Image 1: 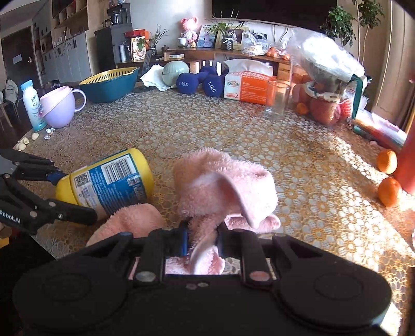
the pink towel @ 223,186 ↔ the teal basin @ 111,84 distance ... 0.50 m
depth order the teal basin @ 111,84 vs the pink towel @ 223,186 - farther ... the teal basin
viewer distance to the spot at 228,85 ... 0.45 m
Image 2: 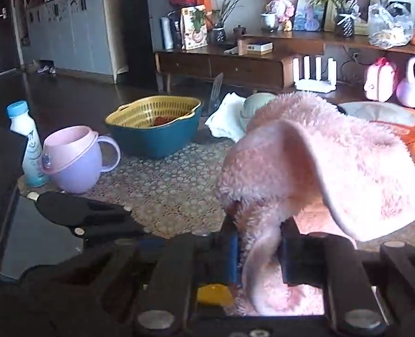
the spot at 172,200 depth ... 0.55 m
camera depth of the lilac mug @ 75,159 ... 0.54 m
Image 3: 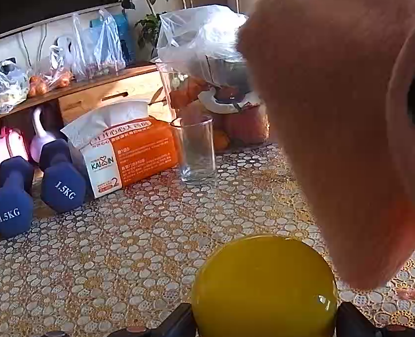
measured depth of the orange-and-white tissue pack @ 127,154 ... 0.49 m
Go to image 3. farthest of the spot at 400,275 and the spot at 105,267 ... the spot at 105,267
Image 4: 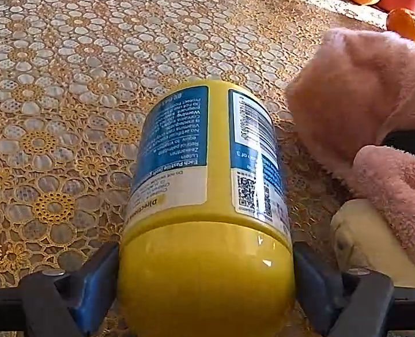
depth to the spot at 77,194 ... 0.21 m
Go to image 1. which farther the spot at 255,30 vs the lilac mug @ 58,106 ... the spot at 255,30
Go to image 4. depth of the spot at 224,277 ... 0.12 m
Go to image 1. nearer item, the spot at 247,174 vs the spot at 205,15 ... the spot at 247,174
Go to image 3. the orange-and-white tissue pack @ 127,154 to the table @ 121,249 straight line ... 0.16 m
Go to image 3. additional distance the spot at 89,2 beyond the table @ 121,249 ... 1.28 m
